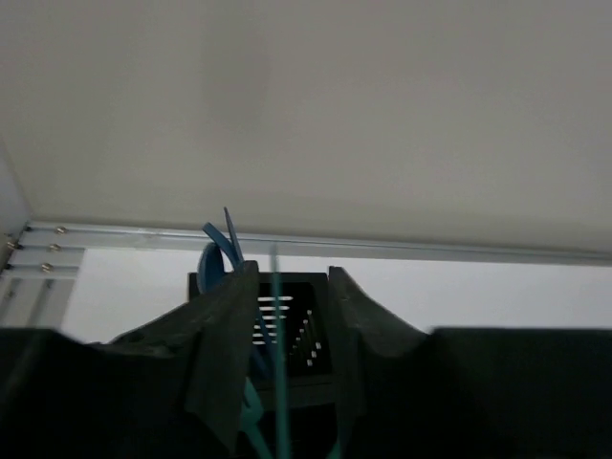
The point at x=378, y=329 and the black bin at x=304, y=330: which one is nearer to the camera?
The point at x=378, y=329.
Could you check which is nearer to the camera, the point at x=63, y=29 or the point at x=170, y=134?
The point at x=63, y=29.
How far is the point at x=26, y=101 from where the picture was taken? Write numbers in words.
Fourteen inches.
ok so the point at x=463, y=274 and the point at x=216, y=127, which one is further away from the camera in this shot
The point at x=463, y=274.
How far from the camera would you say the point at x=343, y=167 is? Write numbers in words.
Nineteen inches.
